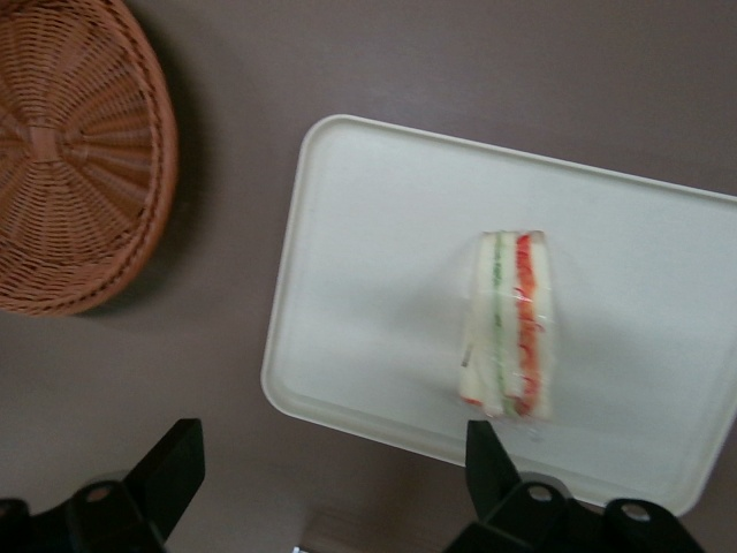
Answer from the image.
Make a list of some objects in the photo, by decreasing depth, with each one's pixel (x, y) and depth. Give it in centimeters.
brown wicker basket: [89, 149]; 38.7 cm
white tray: [387, 221]; 36.9 cm
wrapped sandwich: [507, 366]; 28.9 cm

